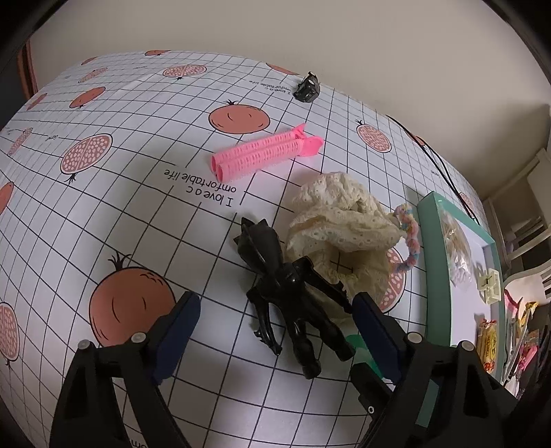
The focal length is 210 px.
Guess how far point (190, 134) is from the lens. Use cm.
~18.4 cm

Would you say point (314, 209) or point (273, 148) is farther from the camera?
point (273, 148)

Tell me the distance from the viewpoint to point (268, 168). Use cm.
~18.7 cm

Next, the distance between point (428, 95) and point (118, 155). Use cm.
~53.0 cm

